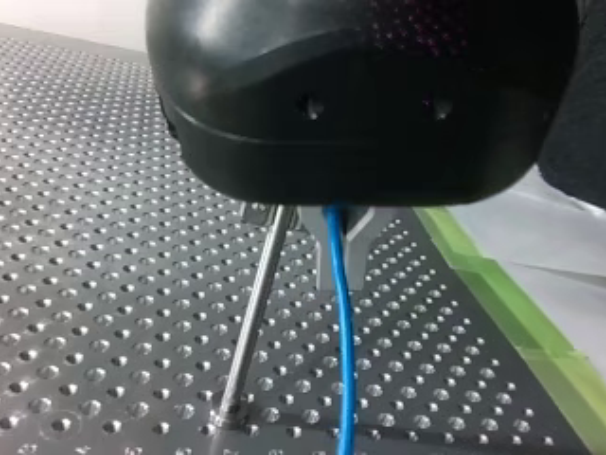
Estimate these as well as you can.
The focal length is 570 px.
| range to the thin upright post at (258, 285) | 0.228 m |
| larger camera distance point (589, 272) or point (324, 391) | Point (589, 272) |
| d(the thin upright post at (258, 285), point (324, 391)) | 0.092 m |
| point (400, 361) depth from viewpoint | 0.330 m |
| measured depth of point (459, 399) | 0.313 m |
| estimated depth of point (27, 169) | 0.416 m |
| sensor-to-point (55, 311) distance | 0.293 m |
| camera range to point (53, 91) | 0.572 m |
